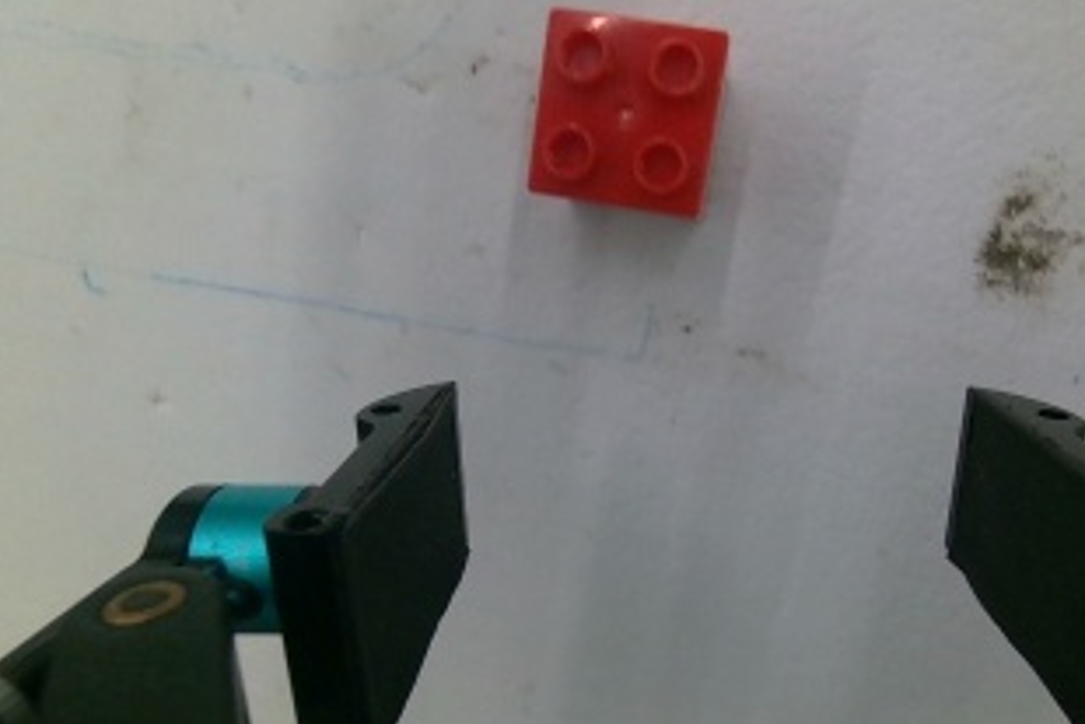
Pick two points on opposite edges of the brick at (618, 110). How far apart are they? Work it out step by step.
Actual size ≈ 3.1 cm
Endpoints: (536, 98), (716, 126)
Size in the image = √((716 - 536)² + (126 - 98)²) = 182 px
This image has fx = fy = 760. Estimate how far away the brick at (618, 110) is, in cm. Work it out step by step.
Distance from the camera = focal length · actual size / size in the image = 760 · 3.1 / 182 = 12.9 cm
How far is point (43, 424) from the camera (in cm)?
20.0
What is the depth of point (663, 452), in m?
0.18
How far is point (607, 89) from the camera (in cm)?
13.0
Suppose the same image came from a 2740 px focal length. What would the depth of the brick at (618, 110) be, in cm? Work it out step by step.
Distance from the camera = focal length · actual size / size in the image = 2740 · 3.1 / 182 = 46.7 cm
